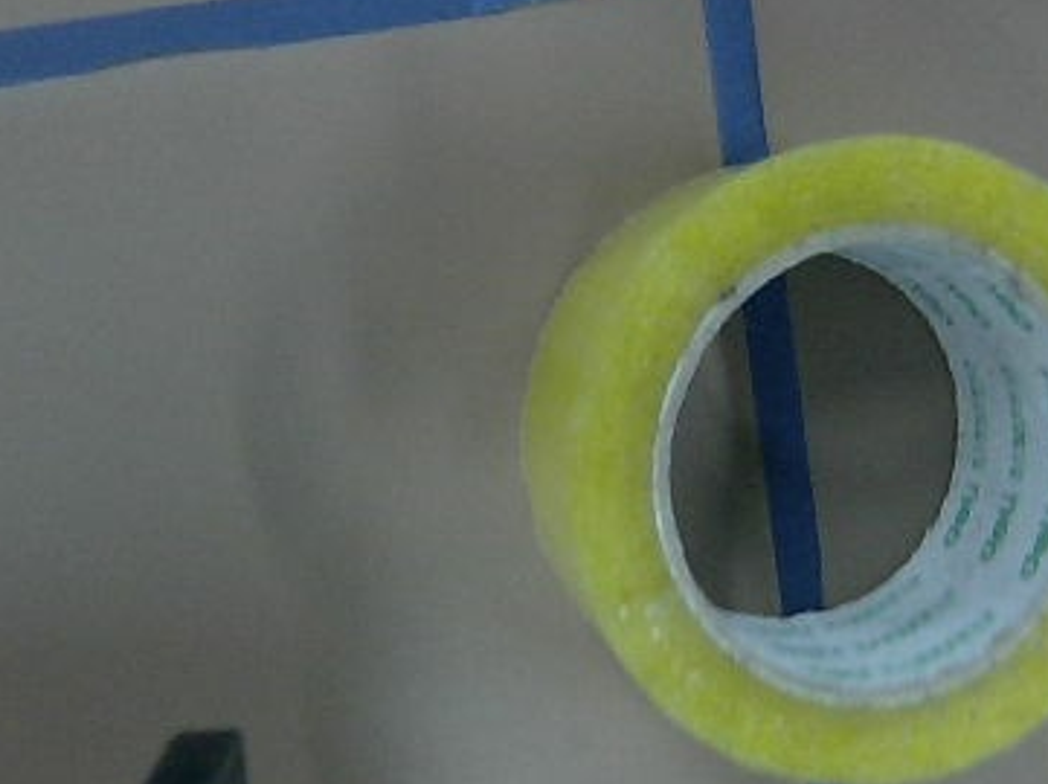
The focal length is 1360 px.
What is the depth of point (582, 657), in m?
0.276
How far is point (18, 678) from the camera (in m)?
0.259
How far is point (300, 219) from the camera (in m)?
0.257
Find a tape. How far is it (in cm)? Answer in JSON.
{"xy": [901, 686], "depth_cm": 23.7}
